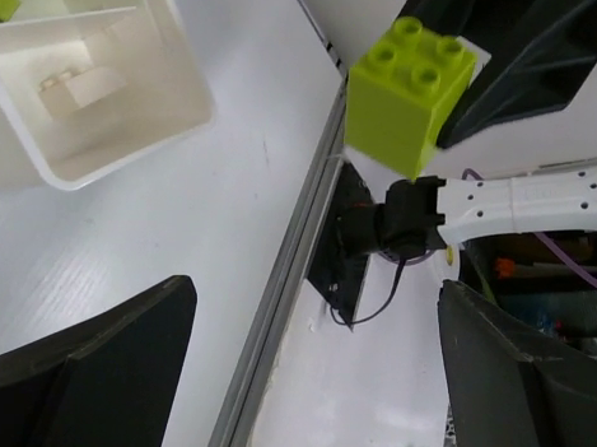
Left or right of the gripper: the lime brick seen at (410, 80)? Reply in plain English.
Measured against the claw, the lime brick seen at (410, 80) lies right.
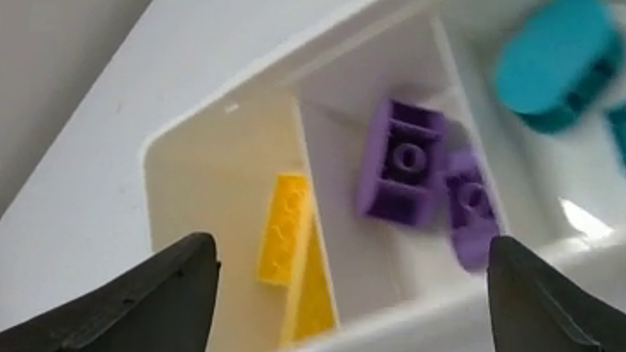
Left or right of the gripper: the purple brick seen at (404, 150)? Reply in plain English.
Measured against the claw, the purple brick seen at (404, 150) lies right.
